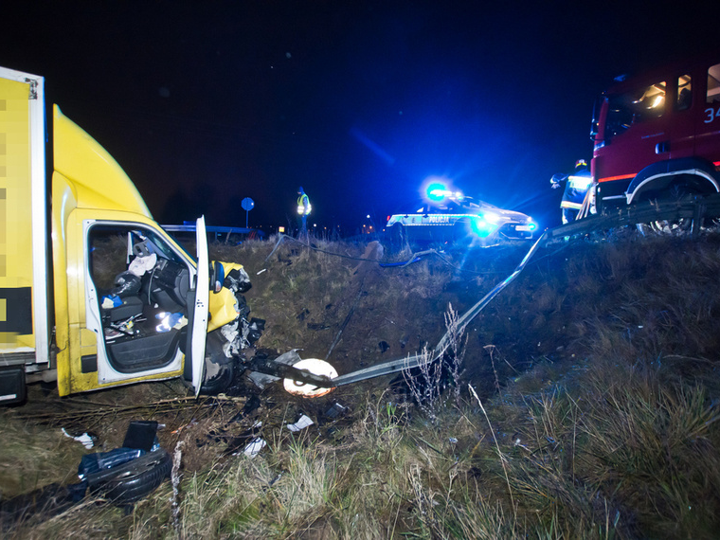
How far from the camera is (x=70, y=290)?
3230 mm

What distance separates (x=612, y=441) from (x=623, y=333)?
1.93 meters

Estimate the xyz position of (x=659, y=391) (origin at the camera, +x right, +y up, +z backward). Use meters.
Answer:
(2.11, -0.86, -2.48)

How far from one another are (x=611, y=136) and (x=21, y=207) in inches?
361

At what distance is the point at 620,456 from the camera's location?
225cm

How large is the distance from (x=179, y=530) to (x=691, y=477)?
9.80 ft

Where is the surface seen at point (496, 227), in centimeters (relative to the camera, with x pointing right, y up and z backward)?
(381, 118, -975)

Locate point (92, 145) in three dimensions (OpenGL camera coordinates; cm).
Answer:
(-277, 129, -355)

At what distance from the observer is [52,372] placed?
332 centimetres

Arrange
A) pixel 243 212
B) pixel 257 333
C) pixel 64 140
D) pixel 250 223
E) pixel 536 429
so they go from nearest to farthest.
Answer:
1. pixel 536 429
2. pixel 64 140
3. pixel 257 333
4. pixel 250 223
5. pixel 243 212

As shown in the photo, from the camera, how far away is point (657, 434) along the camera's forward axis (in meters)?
2.22

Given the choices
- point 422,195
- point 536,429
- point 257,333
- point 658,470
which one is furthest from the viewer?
point 422,195

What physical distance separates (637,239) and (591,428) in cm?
412

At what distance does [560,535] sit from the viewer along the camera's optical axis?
188 cm

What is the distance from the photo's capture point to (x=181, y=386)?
15.0ft

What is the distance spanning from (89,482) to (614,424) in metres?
3.81

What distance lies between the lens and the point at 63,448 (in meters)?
3.19

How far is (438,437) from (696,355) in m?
2.32

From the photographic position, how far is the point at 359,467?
2701 mm

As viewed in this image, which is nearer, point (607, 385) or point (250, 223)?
point (607, 385)

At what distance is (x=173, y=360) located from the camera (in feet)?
13.0

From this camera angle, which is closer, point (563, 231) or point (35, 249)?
point (35, 249)

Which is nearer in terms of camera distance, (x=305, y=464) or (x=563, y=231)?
(x=305, y=464)
